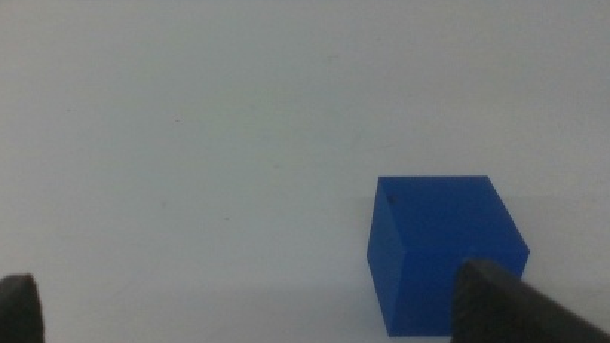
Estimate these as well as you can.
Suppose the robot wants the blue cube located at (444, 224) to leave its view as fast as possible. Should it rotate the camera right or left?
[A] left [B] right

A

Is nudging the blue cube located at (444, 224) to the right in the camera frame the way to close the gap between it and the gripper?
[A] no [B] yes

A

